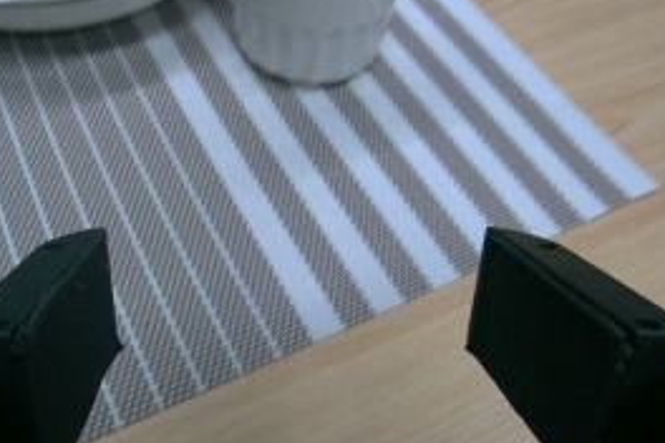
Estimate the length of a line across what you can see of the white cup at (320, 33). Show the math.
True size: about 5.7 cm
Endpoints: (238, 33), (384, 33)
Size in pixels = 384 - 238 = 146 px
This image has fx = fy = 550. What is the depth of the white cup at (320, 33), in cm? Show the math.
Distance = focal length * true size / size in pixels = 550 * 5.7 / 146 = 21.5 cm
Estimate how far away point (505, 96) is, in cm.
22.7
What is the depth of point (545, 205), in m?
0.202
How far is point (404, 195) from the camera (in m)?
0.201
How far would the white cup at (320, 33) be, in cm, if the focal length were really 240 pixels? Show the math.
Distance = focal length * true size / size in pixels = 240 * 5.7 / 146 = 9.4 cm
